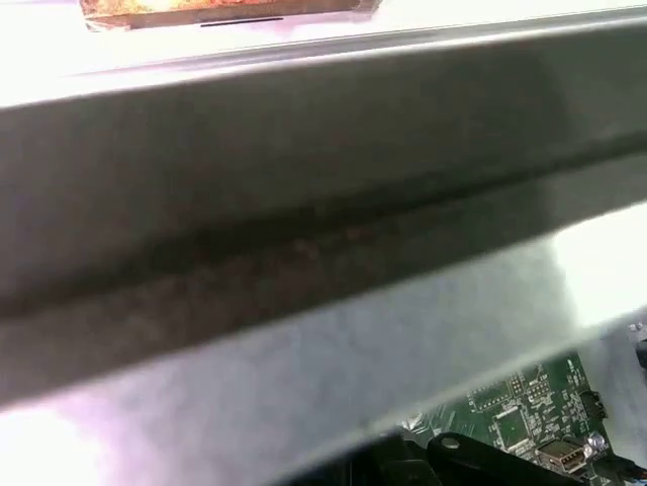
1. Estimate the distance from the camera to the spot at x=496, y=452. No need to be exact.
13 cm
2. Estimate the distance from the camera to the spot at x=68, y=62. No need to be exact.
18 cm
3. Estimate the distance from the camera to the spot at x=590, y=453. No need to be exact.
18 cm
